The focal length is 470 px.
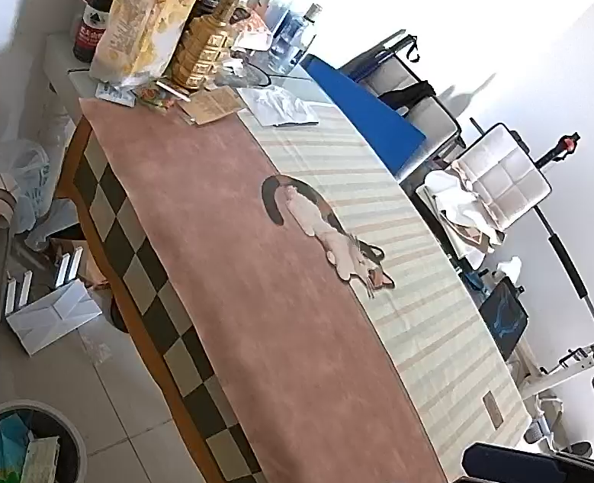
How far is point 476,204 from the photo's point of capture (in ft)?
6.623

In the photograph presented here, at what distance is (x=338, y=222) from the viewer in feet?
2.942

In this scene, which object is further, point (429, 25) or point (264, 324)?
point (429, 25)

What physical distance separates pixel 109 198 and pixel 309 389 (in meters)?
0.432

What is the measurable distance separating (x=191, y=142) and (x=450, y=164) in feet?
5.205

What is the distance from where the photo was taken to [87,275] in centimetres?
127.5

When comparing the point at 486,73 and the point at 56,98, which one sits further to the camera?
the point at 486,73

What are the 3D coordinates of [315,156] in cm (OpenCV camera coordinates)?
(4.4, -18.0, 99.1)

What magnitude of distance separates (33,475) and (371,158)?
1045 mm

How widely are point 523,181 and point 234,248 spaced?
1802 mm

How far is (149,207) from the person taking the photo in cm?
65.3

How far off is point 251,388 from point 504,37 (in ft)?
6.864

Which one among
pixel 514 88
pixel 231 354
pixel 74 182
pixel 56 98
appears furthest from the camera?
pixel 514 88

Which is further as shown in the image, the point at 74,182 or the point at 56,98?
the point at 56,98

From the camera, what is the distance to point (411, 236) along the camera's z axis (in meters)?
1.040

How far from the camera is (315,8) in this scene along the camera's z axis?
1047mm

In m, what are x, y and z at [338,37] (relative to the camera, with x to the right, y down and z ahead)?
(0.163, -0.647, 1.395)

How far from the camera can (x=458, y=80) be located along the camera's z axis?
83.40 inches

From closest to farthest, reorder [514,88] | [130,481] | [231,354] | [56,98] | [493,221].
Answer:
[231,354], [56,98], [130,481], [493,221], [514,88]

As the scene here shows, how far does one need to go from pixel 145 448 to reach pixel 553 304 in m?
2.332

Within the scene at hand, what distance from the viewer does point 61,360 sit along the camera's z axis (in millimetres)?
1123

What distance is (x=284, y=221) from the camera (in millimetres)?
803

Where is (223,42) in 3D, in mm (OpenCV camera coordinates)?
(-114, -379, 824)
